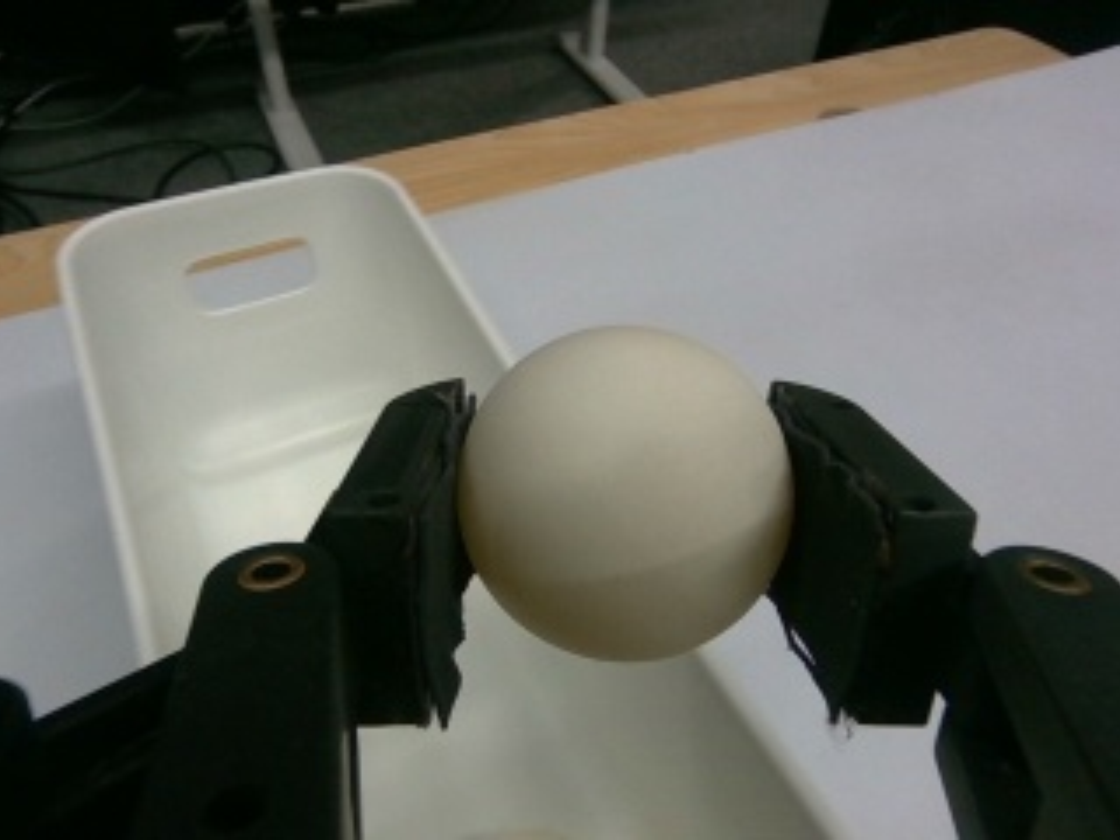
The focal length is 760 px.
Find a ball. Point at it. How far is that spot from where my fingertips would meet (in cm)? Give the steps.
Where the fingertips would meet: pixel (615, 464), depth ≈ 11.2 cm
Ball: pixel (624, 474), depth ≈ 8.4 cm
Forward = object depth - fingertip depth = 8.4 - 11.2 = -2.8 cm
Right of the fingertips ≈ -0.2 cm
Down from the fingertips ≈ -0.1 cm
Total distance = √(forward² + right² + down²) = √((-2.8)² + (-0.2)² + (-0.1)²) = 2.8 cm
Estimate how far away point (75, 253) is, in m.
0.211
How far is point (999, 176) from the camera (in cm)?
44.0
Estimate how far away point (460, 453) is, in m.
0.096
